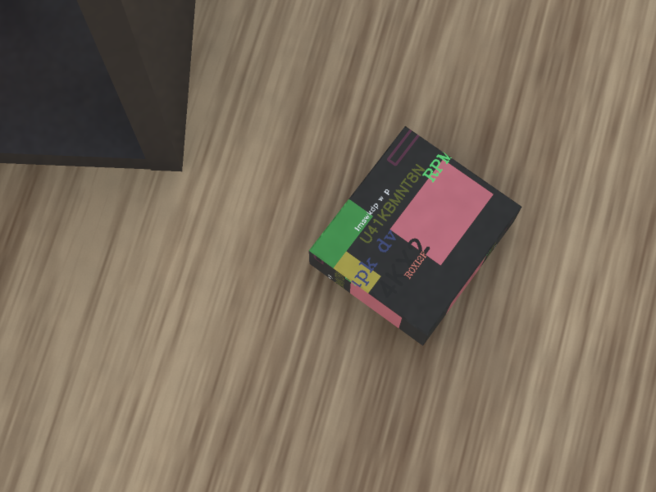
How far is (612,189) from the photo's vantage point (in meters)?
0.633

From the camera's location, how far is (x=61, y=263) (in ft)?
2.043

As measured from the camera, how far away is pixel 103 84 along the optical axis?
2.068 ft

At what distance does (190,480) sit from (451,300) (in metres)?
0.154

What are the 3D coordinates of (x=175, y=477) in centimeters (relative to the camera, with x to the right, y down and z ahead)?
(-7.5, 11.3, 59.5)

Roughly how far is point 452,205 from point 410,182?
2.4 cm

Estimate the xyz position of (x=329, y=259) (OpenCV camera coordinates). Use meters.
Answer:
(0.001, 0.007, 0.594)

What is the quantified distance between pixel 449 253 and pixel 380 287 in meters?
0.038

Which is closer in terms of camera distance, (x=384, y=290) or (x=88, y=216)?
(x=384, y=290)

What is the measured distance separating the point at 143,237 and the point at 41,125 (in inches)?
3.06

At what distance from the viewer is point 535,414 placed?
60.3 cm

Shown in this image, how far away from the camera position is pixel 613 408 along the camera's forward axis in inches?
23.78

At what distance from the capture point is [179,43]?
1.989 ft

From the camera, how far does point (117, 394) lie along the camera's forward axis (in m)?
0.605

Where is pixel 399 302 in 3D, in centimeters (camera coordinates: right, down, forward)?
(3.5, 2.8, 58.9)

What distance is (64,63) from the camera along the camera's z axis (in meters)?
0.633

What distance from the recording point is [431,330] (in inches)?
23.33

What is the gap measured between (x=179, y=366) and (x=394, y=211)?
0.433ft

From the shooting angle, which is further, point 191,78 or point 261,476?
point 191,78

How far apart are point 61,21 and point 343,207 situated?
0.182m
